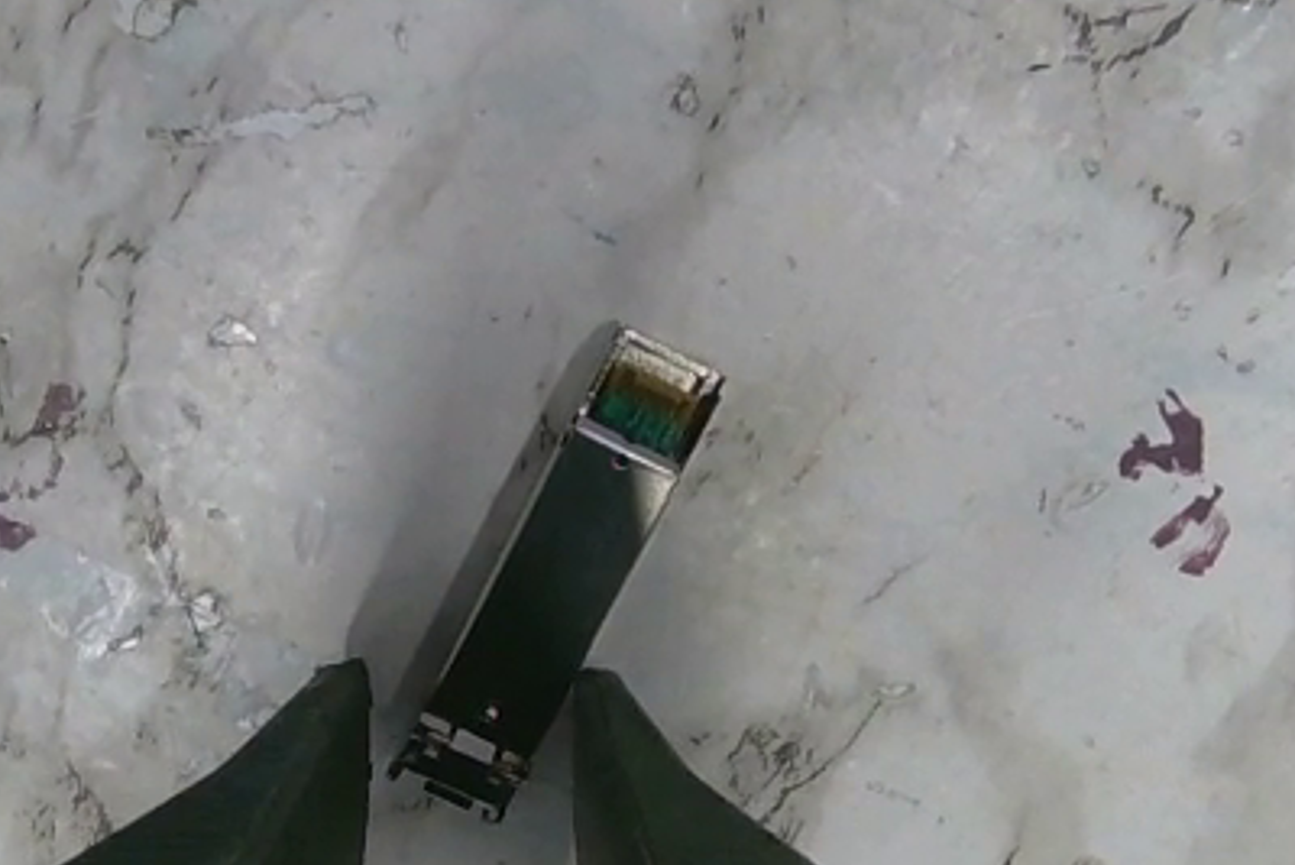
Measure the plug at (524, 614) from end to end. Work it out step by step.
Actual size ≈ 5.8 cm
Edges: (433, 792), (663, 346)
Size in pixels = √((663 - 433)² + (792 - 346)²) = 502 px
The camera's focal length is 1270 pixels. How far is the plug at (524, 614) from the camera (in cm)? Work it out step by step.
Depth = focal length · actual size / size in pixels = 1270 · 5.8 / 502 = 14.7 cm
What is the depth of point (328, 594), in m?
0.149
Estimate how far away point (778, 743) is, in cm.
15.4
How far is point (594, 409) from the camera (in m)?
0.138
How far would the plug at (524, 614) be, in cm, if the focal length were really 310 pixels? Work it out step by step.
Depth = focal length · actual size / size in pixels = 310 · 5.8 / 502 = 3.6 cm
